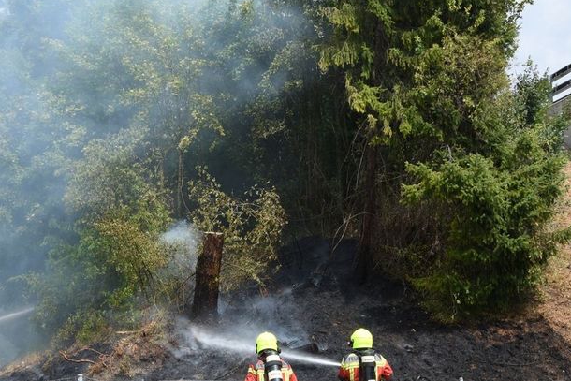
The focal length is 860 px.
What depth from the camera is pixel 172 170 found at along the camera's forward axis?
67.0 ft

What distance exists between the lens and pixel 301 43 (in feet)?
65.3

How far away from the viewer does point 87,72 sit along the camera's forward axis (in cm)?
2040

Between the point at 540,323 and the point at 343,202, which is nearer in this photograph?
the point at 540,323

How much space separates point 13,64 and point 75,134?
6149 millimetres

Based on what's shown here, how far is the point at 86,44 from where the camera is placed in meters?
20.5

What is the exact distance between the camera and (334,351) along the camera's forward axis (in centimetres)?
1571

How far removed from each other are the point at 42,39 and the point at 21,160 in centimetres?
428

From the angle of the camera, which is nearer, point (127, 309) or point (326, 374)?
point (326, 374)

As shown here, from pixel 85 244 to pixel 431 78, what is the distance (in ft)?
26.9

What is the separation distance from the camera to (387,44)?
734 inches

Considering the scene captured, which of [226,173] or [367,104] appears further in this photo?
[226,173]

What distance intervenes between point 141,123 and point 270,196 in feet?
11.7

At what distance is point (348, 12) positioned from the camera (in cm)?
1773

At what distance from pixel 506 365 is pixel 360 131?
19.9 ft

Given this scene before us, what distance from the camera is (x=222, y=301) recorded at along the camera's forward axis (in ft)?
59.3

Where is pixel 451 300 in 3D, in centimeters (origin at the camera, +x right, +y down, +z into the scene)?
(316, 210, 1679)

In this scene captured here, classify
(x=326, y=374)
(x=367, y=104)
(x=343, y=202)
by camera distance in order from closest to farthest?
(x=326, y=374) < (x=367, y=104) < (x=343, y=202)

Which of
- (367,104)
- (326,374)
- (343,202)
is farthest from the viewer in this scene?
(343,202)

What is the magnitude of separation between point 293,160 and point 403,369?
27.7 feet

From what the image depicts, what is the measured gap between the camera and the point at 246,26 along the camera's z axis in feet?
66.6

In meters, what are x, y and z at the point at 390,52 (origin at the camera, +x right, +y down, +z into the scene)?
(2.07, -2.72, 17.81)

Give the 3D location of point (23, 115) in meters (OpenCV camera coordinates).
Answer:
(-6.70, -1.93, 21.85)
